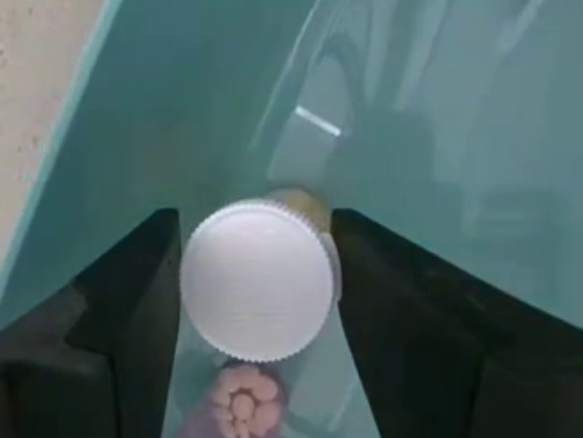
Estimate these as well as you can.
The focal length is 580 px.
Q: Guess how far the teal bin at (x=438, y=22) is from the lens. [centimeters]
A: The depth is 15.0 centimeters.
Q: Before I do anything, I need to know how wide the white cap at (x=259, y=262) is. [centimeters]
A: Around 2.5 centimeters across.
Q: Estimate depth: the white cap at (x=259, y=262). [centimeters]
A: Its depth is about 9.4 centimeters.
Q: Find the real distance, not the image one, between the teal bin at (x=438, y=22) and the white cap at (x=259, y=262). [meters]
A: 0.091 meters or so.
